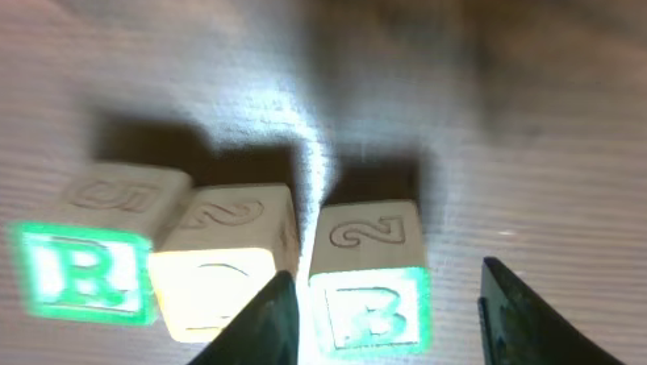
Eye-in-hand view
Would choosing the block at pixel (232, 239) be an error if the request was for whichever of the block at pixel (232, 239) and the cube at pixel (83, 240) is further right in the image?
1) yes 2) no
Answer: 2
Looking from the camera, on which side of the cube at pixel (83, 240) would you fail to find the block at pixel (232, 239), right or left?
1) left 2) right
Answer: 1
